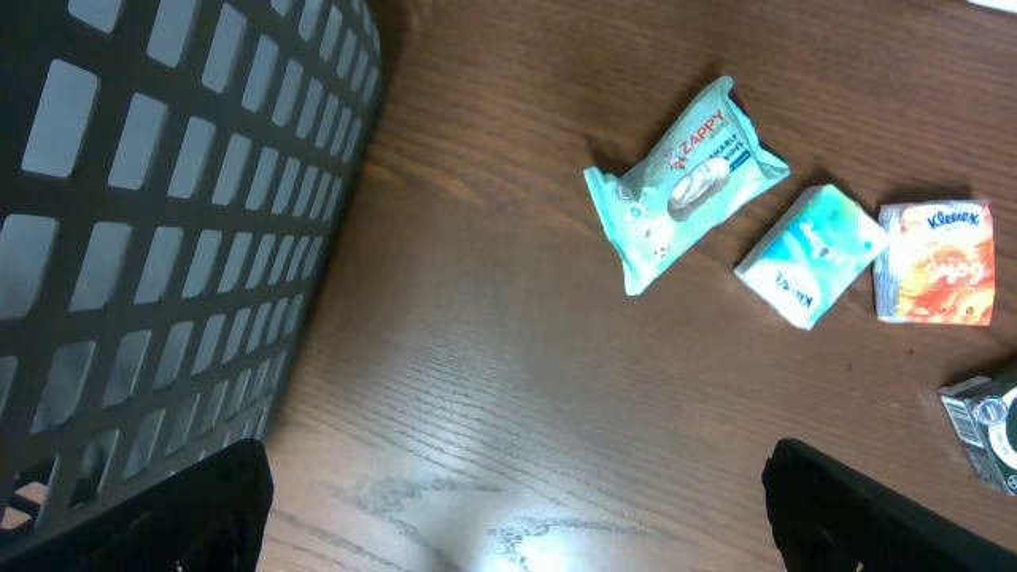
Operator: I'd like to know the distance between the teal tissue pack seen at x=811, y=256 and the teal wipes pack seen at x=707, y=169. No need to be exact.
Robot: ~0.08 meters
Operator: What's the span of the teal tissue pack seen at x=811, y=256 along its longest direction? No need to be exact.
Robot: ~0.08 meters
Operator: 0.03 meters of clearance, enough for the teal tissue pack seen at x=811, y=256? Return a boolean.
Robot: False
Operator: Looking at this photo, what's the depth of the teal tissue pack seen at x=811, y=256? No need to be exact.
Robot: ~0.30 meters
